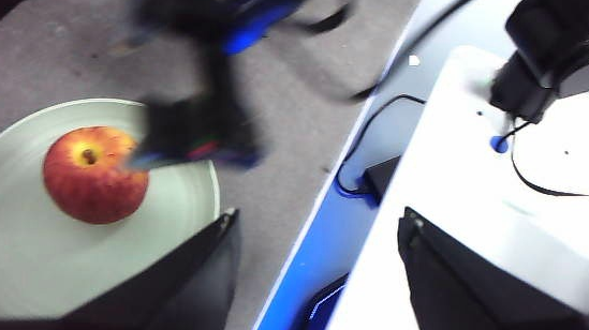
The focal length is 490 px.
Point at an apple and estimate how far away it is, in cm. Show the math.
Location: (88, 179)
Endpoints: (76, 130), (114, 221)
Apparent span = √((114 - 76)² + (221 - 130)²) = 99 px
Real span ≈ 7.5 cm
Distance = focal length × real span / apparent span = 490 × 7.5 / 99 = 37.1 cm
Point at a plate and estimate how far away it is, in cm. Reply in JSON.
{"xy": [42, 261], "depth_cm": 38.3}
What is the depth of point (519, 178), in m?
0.469
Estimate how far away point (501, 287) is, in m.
0.087
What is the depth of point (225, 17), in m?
0.219
